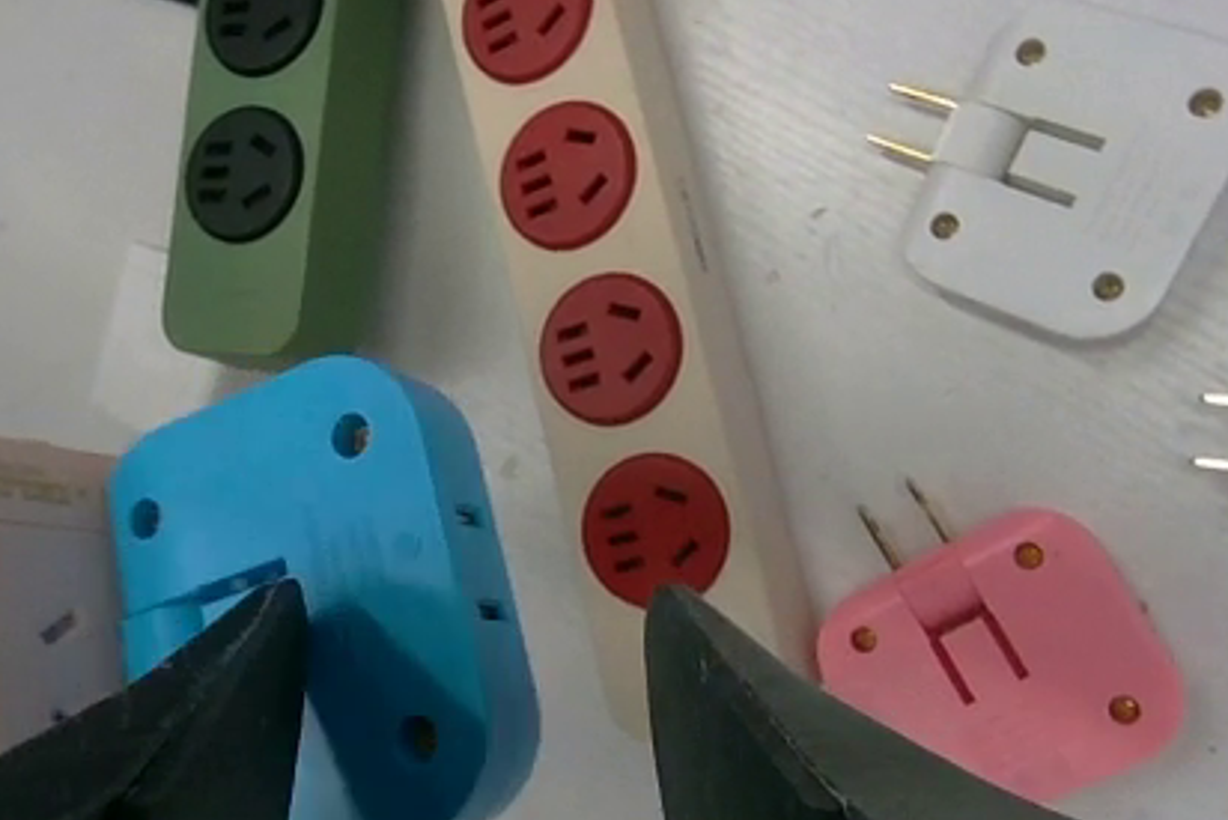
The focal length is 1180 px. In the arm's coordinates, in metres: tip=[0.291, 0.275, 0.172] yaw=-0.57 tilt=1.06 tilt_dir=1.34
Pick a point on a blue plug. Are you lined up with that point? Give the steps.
Blue plug: at (332, 481)
Spot straight below the gripper: (474, 612)
Gap right in the picture ≈ -0.018 m
Gap up in the picture ≈ 0.017 m
Picture right, in the arm's axes = (cos(yaw), sin(yaw)) = (cos(-0.57), sin(-0.57)) = (0.842, -0.540)
Picture up, in the arm's axes = (-sin(yaw), cos(yaw)) = (0.540, 0.842)
Move = gap right × picture right + gap up × picture up = -0.018 × (0.842, -0.540) + 0.017 × (0.540, 0.842) = (-0.006, 0.024) m
Target = tip + move = (0.291, 0.275) + (-0.006, 0.024) = (0.285, 0.299) m
Distance to move = √((-0.006)² + 0.024²) = 0.025 m
Lined up (within 0.02 m)? 0.025 ≥ 0.02, so no
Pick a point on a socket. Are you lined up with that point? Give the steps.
Socket: at (570, 156)
Spot straight below the gripper: (474, 612)
Gap right in the picture ≈ -0.046 m (measured in the arm's xy plane; from this camera angle, the point appears right of the landing spot)
Gap up in the picture ≈ 0.106 m
Picture right, in the arm's axes = (cos(yaw), sin(yaw)) = (cos(-0.57), sin(-0.57)) = (0.842, -0.540)
Picture up, in the arm's axes = (-sin(yaw), cos(yaw)) = (0.540, 0.842)
Move = gap right × picture right + gap up × picture up = -0.046 × (0.842, -0.540) + 0.106 × (0.540, 0.842) = (0.019, 0.114) m
Target = tip + move = (0.291, 0.275) + (0.019, 0.114) = (0.310, 0.389) m
Distance to move = √(0.019² + 0.114²) = 0.116 m
Lined up (within 0.02 m)? 0.116 ≥ 0.02, so no
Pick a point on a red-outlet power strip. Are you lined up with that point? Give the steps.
Red-outlet power strip: at (651, 407)
Spot straight below the gripper: (474, 612)
Gap right in the picture ≈ -0.029 m (measured in the arm's xy plane; from this camera angle, the point appears right of the landing spot)
Gap up in the picture ≈ 0.043 m
Picture right, in the arm's axes = (cos(yaw), sin(yaw)) = (cos(-0.57), sin(-0.57)) = (0.842, -0.540)
Picture up, in the arm's axes = (-sin(yaw), cos(yaw)) = (0.540, 0.842)
Move = gap right × picture right + gap up × picture up = -0.029 × (0.842, -0.540) + 0.043 × (0.540, 0.842) = (-0.001, 0.052) m
Target = tip + move = (0.291, 0.275) + (-0.001, 0.052) = (0.290, 0.327) m
Distance to move = √((-0.001)² + 0.052²) = 0.052 m
Lined up (within 0.02 m)? 0.052 ≥ 0.02, so no
